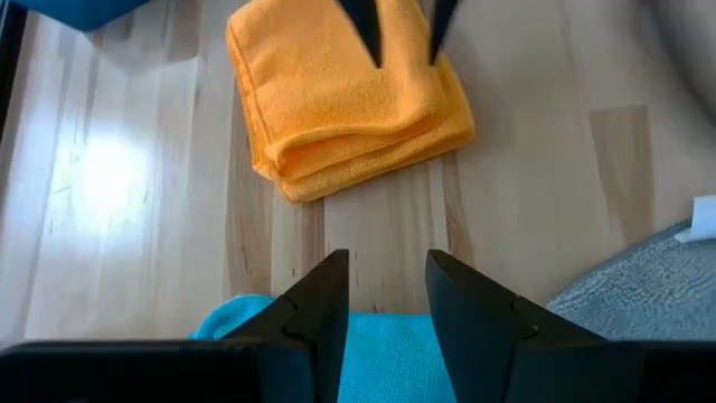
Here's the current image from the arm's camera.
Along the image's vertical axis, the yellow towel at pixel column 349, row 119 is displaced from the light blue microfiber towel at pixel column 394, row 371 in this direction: up.
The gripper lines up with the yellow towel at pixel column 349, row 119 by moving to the left.
